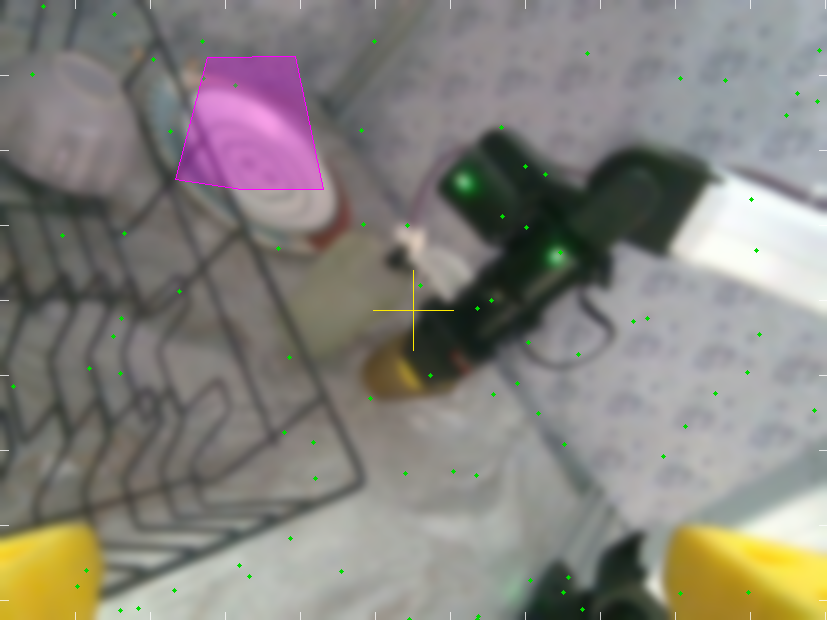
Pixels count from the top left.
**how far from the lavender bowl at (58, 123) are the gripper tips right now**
Close to 0.428 m.

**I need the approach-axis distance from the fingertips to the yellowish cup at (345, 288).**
It's 0.382 m.

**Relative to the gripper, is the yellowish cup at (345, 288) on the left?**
Yes

